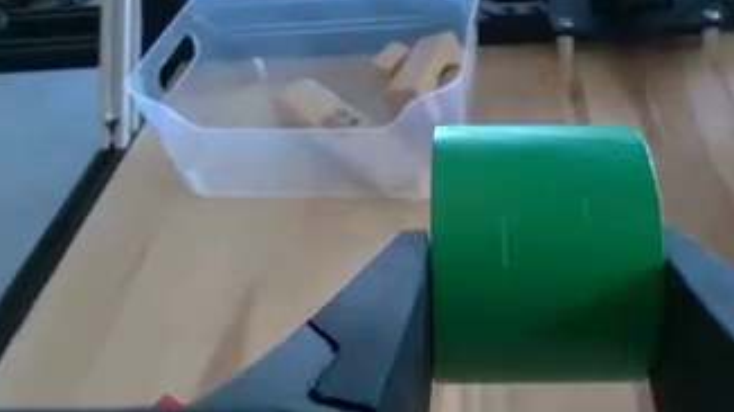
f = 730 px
Looking at the green round-sided block near (550,257), how wide is it (mm)?
Just about 29 mm.

From where this photo was taken, how far away is the green round-sided block near (550,257) (mm)?
It's roughly 93 mm from the lens.

